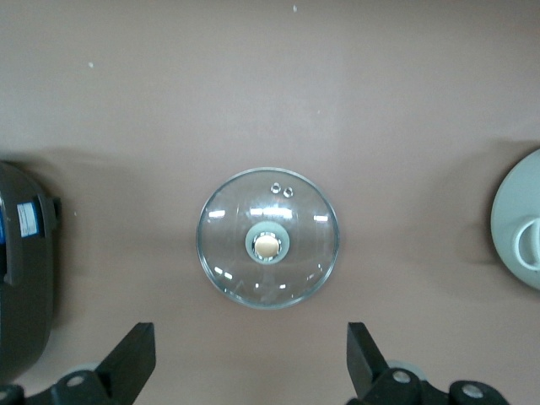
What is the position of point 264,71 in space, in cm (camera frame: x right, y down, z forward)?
(-1.3, -21.7, 52.4)

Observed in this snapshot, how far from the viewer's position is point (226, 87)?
0.527m

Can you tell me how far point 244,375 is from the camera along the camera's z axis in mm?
581

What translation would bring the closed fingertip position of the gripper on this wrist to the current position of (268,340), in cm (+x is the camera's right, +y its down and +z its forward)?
(0.3, 17.4, 41.0)

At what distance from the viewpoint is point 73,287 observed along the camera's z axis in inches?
22.24

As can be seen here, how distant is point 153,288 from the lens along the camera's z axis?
22.23 inches

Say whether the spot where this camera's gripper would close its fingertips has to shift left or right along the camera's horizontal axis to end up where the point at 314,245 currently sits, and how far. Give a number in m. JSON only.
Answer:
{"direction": "right", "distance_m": 0.081}

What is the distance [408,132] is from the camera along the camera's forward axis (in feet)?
1.750

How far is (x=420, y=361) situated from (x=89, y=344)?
23.23 inches

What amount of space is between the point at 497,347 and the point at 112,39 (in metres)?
0.835

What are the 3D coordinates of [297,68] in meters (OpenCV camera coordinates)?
(0.040, -0.221, 0.523)

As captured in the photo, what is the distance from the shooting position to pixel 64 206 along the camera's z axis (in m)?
0.549

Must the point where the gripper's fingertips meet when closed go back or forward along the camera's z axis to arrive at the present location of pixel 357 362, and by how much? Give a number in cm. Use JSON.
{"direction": "back", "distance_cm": 3.0}

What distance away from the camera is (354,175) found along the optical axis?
54.2 cm

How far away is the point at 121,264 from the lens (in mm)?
560

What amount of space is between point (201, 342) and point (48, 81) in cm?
50.5

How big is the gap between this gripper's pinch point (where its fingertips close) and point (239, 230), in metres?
0.393

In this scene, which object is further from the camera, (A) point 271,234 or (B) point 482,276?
(B) point 482,276

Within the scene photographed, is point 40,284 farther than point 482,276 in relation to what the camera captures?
No

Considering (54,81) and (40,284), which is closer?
(40,284)

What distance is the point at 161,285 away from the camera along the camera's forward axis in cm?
56.4

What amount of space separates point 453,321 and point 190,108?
0.580m

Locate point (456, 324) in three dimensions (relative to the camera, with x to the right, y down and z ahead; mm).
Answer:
(322, 208, 569)

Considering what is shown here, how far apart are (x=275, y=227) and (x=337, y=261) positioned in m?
0.126

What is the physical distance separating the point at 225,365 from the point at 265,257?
0.232 metres
